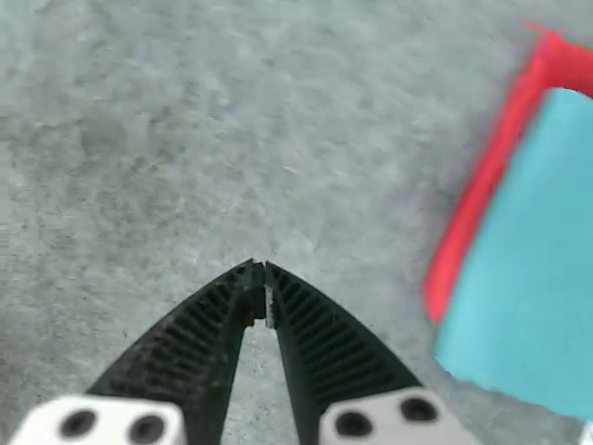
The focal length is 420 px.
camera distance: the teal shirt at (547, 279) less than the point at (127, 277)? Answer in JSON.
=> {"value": true}
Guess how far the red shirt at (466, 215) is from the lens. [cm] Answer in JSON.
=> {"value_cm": 20.0}
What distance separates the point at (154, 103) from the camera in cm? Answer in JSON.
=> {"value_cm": 19.9}
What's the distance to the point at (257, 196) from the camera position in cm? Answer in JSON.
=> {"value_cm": 21.0}
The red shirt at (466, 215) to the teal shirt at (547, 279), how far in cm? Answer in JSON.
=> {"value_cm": 4.4}
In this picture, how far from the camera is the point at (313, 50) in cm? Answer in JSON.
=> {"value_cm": 19.3}
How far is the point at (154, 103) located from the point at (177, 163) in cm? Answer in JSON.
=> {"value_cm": 3.0}
